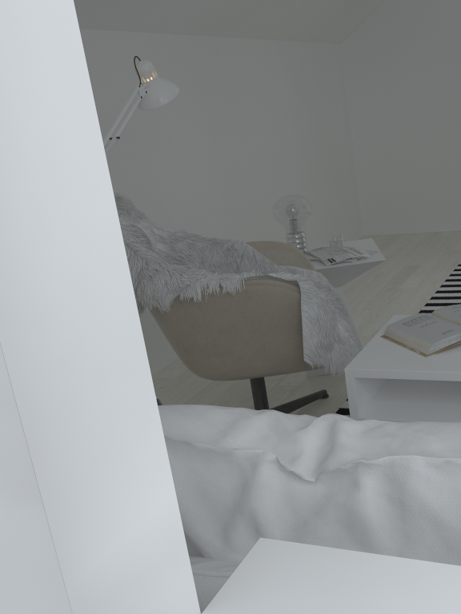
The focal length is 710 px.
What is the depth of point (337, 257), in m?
3.15
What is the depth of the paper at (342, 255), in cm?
315.9
